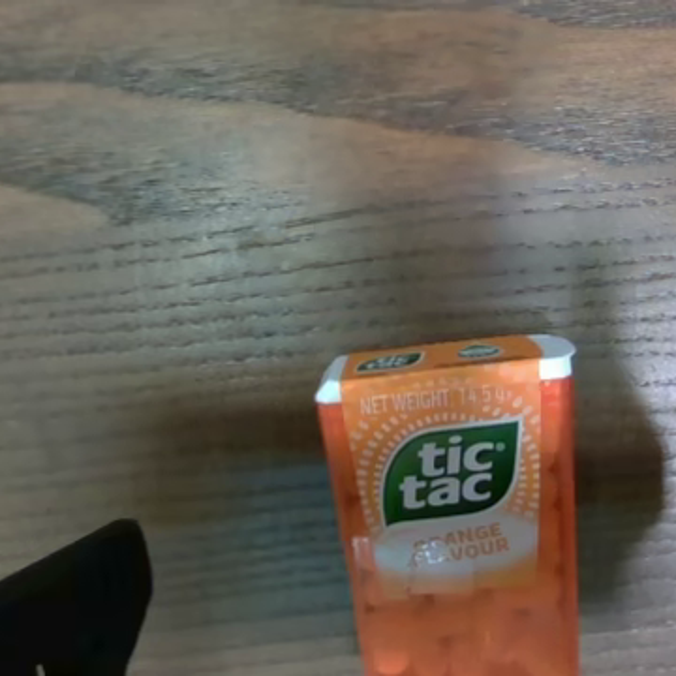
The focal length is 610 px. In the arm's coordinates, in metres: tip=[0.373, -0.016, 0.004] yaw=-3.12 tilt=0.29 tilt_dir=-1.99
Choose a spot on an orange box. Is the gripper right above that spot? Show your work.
Orange box: pixel (455, 468)
Going straight down, the gripper lands at: (423, 564)
Error right in the image: about 0.005 m
Error up in the image: about 0.017 m
Image right, in the arm's axes = (cos(yaw), sin(yaw)) = (cos(-3.12), sin(-3.12)) = (-1.000, -0.022)
Image up, in the arm's axes = (-sin(yaw), cos(yaw)) = (0.022, -1.000)
Move = error right * image right + error up * image up = 0.005 * (-1.000, -0.022) + 0.017 * (0.022, -1.000) = (-0.005, -0.017) m
Goal = tip + move = (0.373, -0.016) + (-0.005, -0.017) = (0.368, -0.033) m
Length of the move = sqrt((-0.005)^2 + (-0.017)^2) = 0.018 m
Lined up (within 0.02 m)? 0.018 < 0.02, so yes
